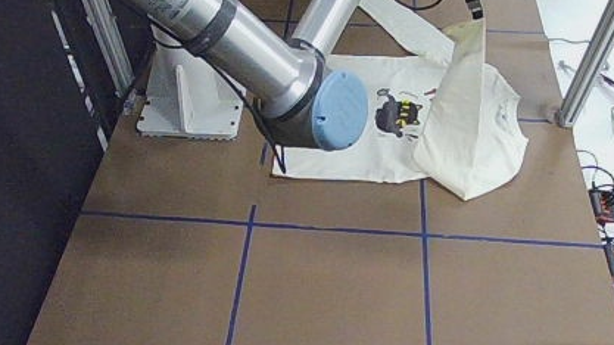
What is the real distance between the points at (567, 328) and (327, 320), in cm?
48.7
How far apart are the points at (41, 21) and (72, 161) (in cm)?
32.4
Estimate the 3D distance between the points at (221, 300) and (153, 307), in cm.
13.9
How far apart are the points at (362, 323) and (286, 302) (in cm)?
16.5
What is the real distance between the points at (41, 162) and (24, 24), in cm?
27.9
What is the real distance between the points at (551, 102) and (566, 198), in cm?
33.9
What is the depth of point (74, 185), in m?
1.328
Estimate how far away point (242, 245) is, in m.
1.220
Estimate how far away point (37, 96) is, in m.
1.128
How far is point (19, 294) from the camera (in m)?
1.130
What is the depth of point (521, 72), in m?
1.565
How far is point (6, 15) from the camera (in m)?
1.001
